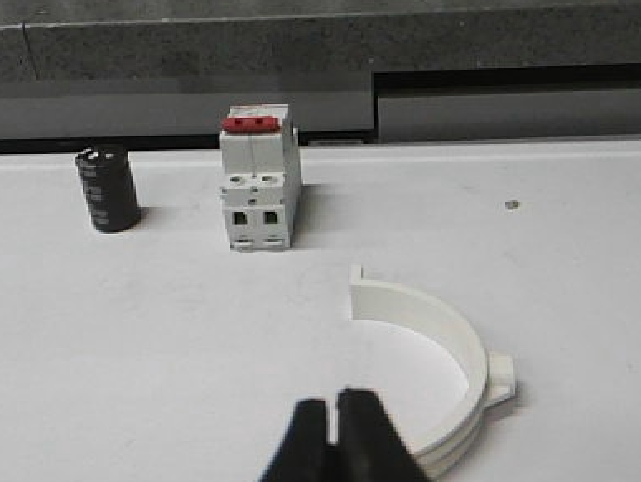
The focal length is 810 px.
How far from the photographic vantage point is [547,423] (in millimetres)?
338

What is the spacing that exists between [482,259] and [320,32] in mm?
185

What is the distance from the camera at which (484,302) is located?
41.1 cm

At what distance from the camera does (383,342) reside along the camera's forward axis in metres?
0.391

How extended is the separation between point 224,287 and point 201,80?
0.186 meters

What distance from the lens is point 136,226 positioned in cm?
50.1

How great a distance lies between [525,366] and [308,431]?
285 millimetres

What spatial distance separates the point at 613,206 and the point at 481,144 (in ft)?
0.370

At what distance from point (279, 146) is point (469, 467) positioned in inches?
8.09

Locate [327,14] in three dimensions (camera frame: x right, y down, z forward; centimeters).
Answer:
(0.4, -14.4, 51.7)

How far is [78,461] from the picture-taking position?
340 millimetres

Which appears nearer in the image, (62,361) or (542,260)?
(62,361)

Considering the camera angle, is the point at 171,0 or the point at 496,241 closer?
the point at 496,241

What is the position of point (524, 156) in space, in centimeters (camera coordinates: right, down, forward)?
(13.5, -5.6, 53.9)

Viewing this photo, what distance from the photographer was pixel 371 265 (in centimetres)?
44.7

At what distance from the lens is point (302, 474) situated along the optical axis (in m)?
0.090

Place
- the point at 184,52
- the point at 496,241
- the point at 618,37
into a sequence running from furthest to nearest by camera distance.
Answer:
the point at 184,52 → the point at 618,37 → the point at 496,241

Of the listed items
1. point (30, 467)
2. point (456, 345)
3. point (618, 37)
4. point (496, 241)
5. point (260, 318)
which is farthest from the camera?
point (618, 37)

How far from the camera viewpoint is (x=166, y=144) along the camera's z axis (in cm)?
59.6

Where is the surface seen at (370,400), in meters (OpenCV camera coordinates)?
(0.007, 0.021, 0.109)

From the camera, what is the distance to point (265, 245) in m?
0.463

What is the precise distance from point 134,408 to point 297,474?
0.290 m

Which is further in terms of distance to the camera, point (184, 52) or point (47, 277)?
point (184, 52)
